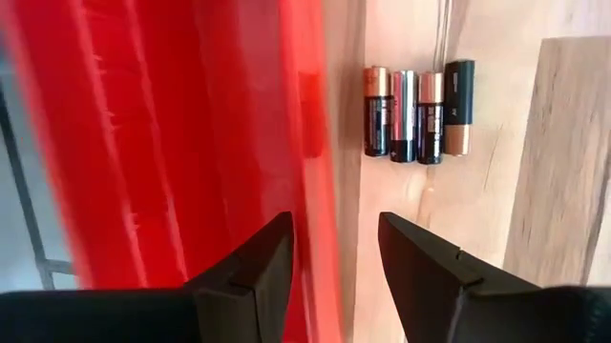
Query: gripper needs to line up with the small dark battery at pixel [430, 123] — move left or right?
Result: right
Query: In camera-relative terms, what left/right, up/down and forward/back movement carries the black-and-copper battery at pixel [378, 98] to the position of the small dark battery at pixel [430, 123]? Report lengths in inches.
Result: 1.1 in to the right, then 0.6 in down, then 0.1 in back
